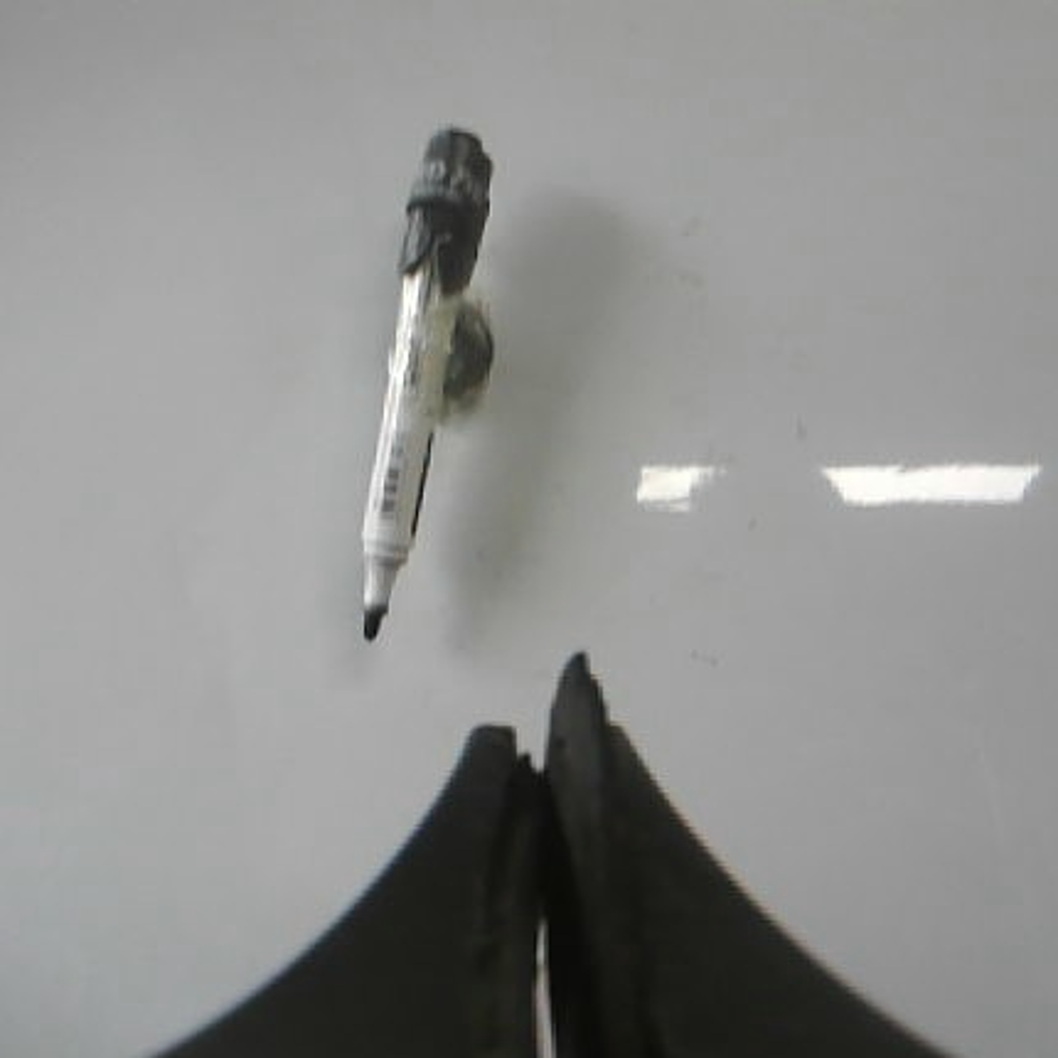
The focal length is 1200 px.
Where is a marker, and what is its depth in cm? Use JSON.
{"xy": [449, 198], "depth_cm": 31.6}
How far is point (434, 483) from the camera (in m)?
0.350
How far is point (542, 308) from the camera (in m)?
0.351
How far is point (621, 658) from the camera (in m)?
0.348
